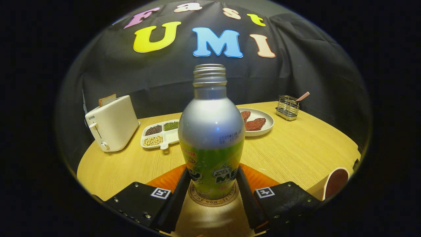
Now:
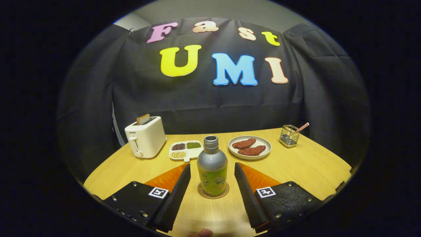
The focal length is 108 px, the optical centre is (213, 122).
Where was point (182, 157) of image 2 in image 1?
[158, 143]
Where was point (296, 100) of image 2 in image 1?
[284, 75]
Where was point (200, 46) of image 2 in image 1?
[179, 22]
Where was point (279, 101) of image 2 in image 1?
[267, 76]
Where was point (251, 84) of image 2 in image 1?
[236, 56]
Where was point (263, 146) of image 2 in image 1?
[263, 119]
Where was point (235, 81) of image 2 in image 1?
[218, 53]
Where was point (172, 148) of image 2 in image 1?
[145, 134]
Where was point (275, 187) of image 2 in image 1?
on the gripper
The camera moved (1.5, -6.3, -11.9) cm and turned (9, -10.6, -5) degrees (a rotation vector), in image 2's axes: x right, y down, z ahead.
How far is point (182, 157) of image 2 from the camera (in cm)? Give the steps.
Match in image 1: (158, 143)
Lens distortion: too large to triangulate
Depth by eye ≈ 41.4 cm
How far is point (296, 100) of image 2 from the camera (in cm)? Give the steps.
Match in image 1: (284, 75)
Lens distortion: too large to triangulate
Depth by eye ≈ 75.0 cm
